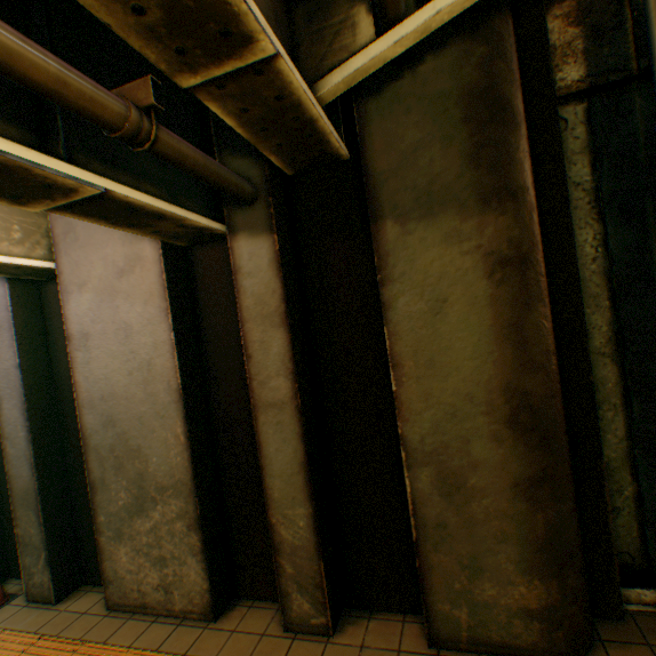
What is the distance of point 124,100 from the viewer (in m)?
2.19

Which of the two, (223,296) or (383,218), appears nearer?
(383,218)

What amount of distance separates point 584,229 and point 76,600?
7308mm

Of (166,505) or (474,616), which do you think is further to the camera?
(166,505)

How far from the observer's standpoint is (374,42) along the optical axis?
2.70 metres

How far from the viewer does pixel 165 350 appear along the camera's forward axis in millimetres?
4045

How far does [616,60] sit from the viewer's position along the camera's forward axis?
329 cm

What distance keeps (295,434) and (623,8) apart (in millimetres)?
4971

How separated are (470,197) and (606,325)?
6.17ft

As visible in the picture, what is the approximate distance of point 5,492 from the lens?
5.50m

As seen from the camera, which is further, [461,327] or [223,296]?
[223,296]

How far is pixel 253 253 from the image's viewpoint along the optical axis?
364 centimetres

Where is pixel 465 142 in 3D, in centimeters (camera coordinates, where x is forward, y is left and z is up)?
(298, -114, 152)

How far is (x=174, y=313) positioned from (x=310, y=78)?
2613 millimetres

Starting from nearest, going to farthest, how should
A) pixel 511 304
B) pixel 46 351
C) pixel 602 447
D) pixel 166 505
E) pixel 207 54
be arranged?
1. pixel 207 54
2. pixel 511 304
3. pixel 602 447
4. pixel 166 505
5. pixel 46 351

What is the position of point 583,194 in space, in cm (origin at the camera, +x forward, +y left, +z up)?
(345, -248, 129)

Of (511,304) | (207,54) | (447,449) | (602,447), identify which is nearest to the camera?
(207,54)

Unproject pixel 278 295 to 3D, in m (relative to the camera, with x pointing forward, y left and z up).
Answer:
(3.57, 0.47, 0.31)

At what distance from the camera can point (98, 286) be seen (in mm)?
4308

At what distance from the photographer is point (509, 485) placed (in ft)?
9.70

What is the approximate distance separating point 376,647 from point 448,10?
17.1 ft

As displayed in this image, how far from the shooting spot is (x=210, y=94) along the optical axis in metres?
2.49

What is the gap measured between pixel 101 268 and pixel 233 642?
13.8ft
